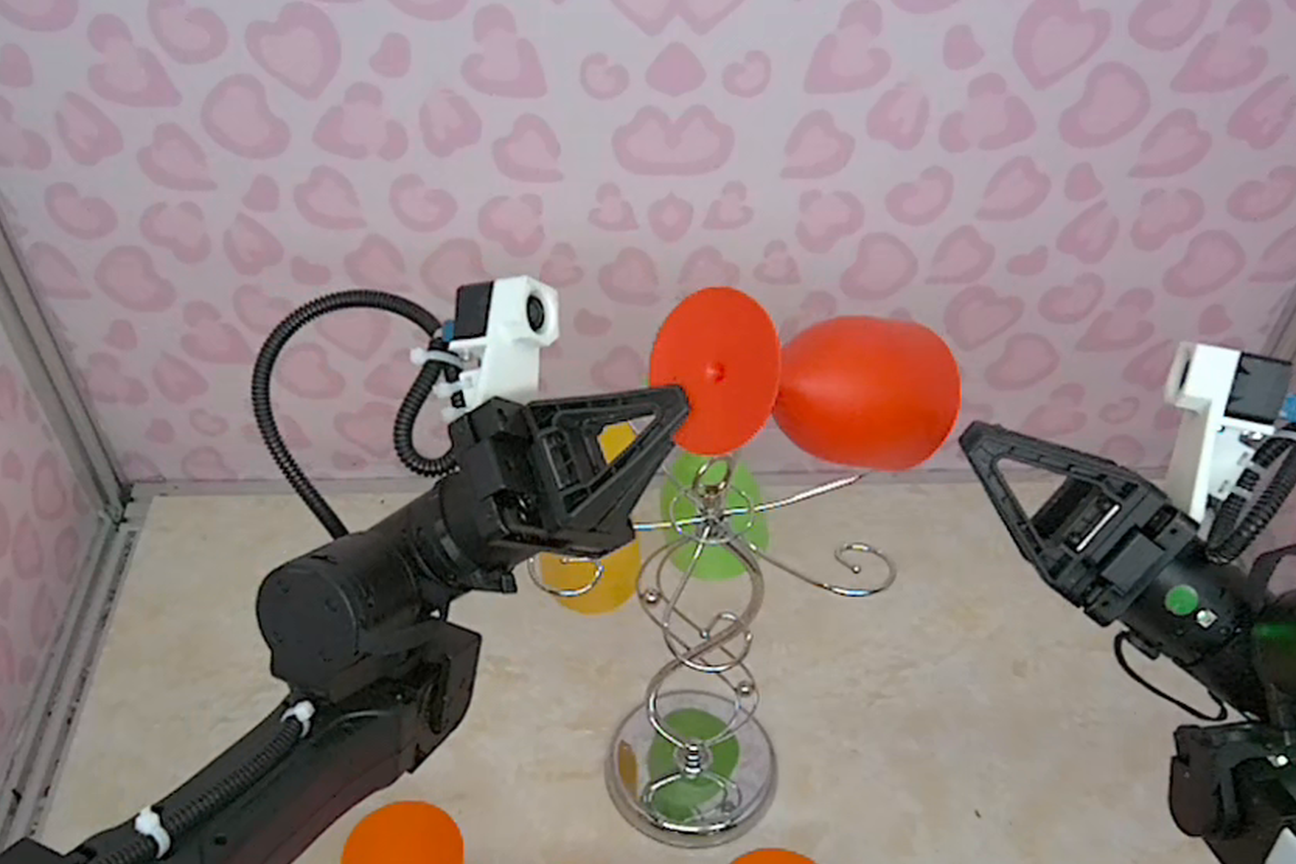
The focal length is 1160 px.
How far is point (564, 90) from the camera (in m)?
0.946
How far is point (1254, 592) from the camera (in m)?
0.574
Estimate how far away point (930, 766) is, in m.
1.014
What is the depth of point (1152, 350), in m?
1.142
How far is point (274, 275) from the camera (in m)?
1.068
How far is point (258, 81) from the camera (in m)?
0.937
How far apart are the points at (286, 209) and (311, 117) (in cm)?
9.3
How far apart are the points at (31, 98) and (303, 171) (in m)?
0.217
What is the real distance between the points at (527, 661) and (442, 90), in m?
0.497
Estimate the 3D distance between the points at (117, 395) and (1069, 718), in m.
0.974
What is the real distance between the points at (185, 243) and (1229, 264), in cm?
95.4
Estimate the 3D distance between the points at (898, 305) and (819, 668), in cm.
35.6
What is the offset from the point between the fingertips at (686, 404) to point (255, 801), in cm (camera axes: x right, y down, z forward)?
-19.5, 18.1, -2.0
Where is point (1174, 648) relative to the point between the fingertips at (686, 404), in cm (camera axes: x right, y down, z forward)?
24.8, 11.6, 4.2
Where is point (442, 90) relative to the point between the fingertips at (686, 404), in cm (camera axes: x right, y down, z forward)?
-17.1, -31.7, 40.3
